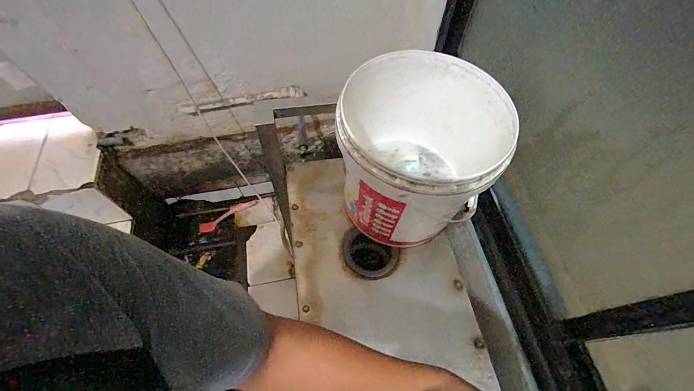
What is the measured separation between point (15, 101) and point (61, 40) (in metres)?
0.372

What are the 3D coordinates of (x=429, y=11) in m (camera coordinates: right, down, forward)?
(0.268, -0.595, 1.029)

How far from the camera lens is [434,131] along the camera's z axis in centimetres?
75.9

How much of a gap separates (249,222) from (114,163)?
23.76 inches

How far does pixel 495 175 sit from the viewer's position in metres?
0.500

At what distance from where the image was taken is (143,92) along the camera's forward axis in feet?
3.296

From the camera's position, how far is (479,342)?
64.6cm

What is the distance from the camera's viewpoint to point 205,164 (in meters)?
1.289

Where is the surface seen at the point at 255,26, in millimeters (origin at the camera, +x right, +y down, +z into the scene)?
(-252, -468, 880)

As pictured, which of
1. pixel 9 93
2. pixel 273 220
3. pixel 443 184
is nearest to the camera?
pixel 443 184

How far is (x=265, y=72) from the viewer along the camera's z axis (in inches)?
40.62

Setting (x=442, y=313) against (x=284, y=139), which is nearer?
(x=442, y=313)

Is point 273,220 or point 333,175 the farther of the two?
point 273,220

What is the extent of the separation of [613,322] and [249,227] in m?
1.421

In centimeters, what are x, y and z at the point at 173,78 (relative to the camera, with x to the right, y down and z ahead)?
(-52.9, -35.5, 96.6)

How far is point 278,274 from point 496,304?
37.11 inches

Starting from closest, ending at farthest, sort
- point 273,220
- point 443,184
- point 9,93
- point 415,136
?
point 443,184, point 415,136, point 9,93, point 273,220

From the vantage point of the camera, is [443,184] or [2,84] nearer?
[443,184]

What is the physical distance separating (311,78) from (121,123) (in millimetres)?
669

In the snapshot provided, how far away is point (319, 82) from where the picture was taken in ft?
3.817

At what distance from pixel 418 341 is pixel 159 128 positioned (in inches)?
42.80

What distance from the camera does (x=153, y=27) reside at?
32.08 inches

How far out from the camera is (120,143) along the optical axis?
45.04 inches
